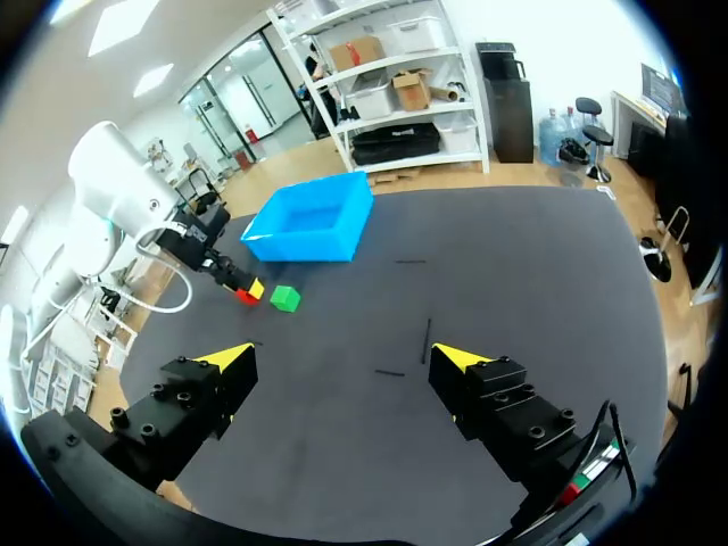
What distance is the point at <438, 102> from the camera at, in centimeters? 129.0 cm
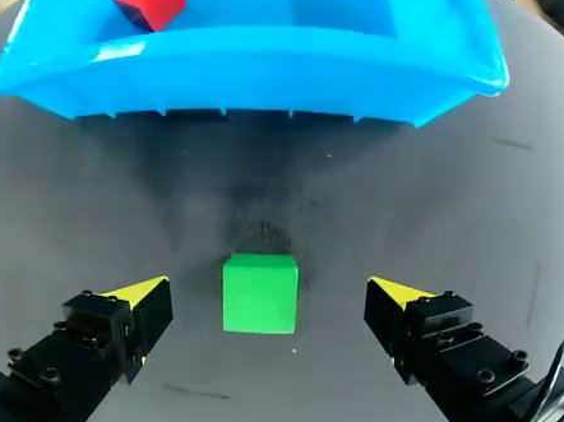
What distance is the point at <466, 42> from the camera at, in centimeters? 7.4 cm
